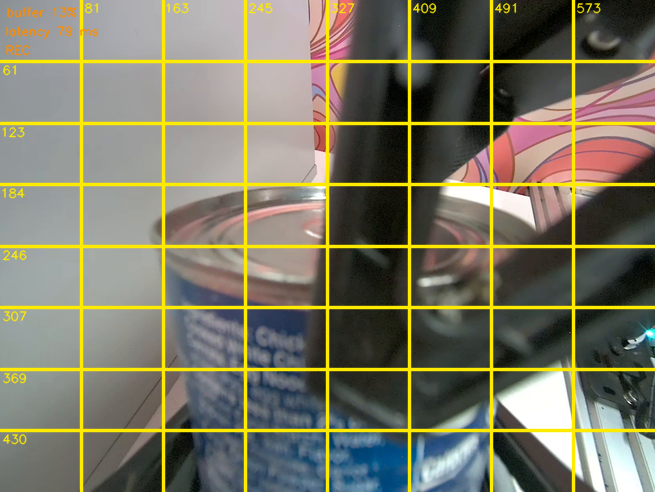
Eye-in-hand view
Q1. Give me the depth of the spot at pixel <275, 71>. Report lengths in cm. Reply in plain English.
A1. Maybe 34.0 cm.

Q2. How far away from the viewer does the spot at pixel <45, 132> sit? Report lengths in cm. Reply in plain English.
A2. I'd estimate 15.2 cm.

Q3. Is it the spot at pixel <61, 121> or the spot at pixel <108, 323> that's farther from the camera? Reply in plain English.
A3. The spot at pixel <108, 323>, by depth.

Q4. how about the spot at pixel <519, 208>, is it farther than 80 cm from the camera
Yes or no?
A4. No.

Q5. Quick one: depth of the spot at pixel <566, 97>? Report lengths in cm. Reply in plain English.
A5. I'd say 7.8 cm.

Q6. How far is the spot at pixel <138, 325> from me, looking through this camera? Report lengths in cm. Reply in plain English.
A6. I'd say 23.5 cm.

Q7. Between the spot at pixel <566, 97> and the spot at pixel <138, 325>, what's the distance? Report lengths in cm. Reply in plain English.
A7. Best guess: 29.4 cm.

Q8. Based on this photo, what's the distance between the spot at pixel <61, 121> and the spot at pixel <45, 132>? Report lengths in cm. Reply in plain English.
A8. ~0.9 cm

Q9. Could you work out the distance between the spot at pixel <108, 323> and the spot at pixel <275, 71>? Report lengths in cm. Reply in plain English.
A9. ~30.0 cm

